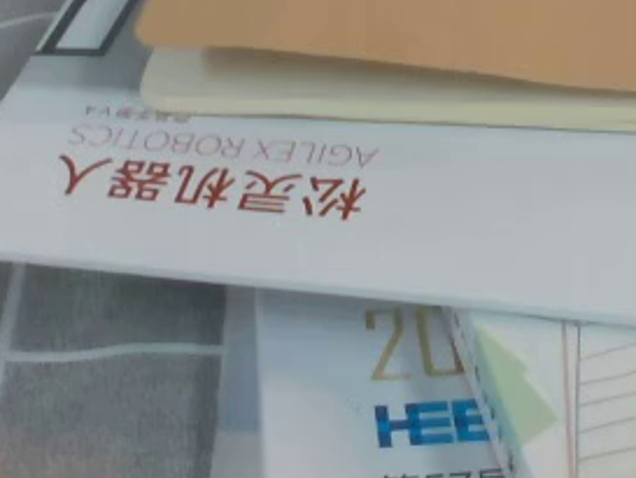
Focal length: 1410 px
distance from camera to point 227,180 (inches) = 11
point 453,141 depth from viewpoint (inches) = 11
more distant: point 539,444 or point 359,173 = point 359,173
